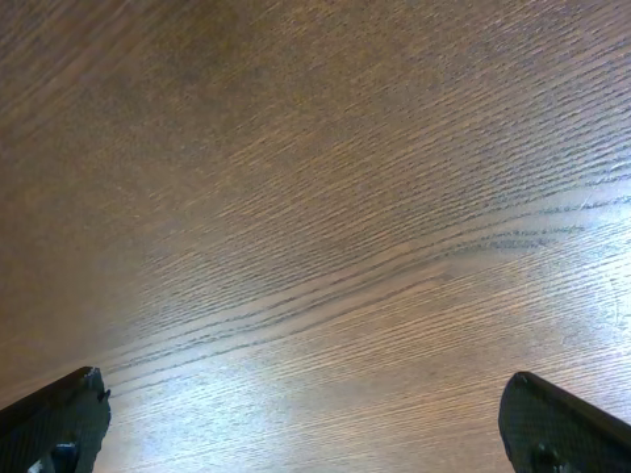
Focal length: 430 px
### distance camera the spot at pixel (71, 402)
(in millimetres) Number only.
79

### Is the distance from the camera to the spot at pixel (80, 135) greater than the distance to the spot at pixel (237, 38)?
yes

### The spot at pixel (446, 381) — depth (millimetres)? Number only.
244

